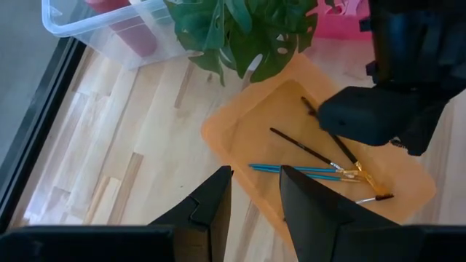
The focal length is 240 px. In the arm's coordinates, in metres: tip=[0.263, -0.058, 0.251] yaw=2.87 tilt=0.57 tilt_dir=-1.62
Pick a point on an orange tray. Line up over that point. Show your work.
Orange tray: at (267, 106)
Going straight down, the gripper lands at: (266, 180)
Offset right in the image ≈ 0.005 m
Offset up in the image ≈ 0.121 m
Image right, in the arm's axes = (cos(yaw), sin(yaw)) = (cos(2.87), sin(2.87)) = (-0.963, 0.268)
Image up, in the arm's axes = (-sin(yaw), cos(yaw)) = (-0.268, -0.963)
Move = offset right × image right + offset up × image up = 0.005 × (-0.963, 0.268) + 0.121 × (-0.268, -0.963) = (-0.037, -0.115) m
Target = tip + move = (0.263, -0.058) + (-0.037, -0.115) = (0.226, -0.173) m
Length of the move = √((-0.037)² + (-0.115)²) = 0.121 m
Lined up before moving (within 0.02 m)? 0.121 ≥ 0.02, so no
